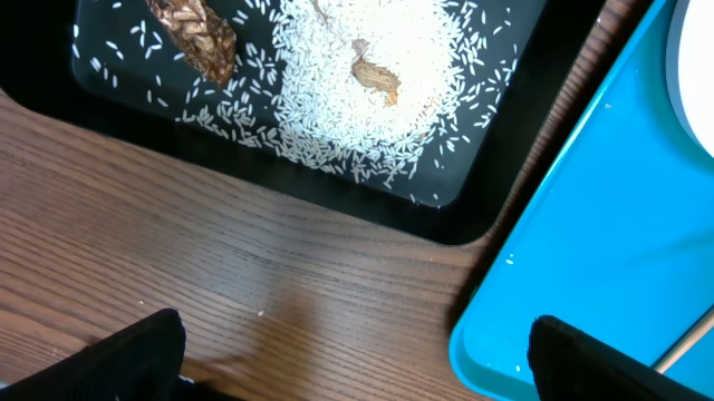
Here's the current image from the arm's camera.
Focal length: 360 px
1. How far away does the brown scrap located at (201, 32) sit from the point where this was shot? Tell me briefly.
Around 18.1 centimeters.
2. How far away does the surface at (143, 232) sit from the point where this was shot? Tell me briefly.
Around 24.3 centimeters.
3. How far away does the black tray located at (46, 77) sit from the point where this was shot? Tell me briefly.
Around 19.3 centimeters.
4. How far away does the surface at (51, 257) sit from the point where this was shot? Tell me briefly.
Around 24.6 centimeters.
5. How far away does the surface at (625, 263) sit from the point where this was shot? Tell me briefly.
Around 26.0 centimeters.
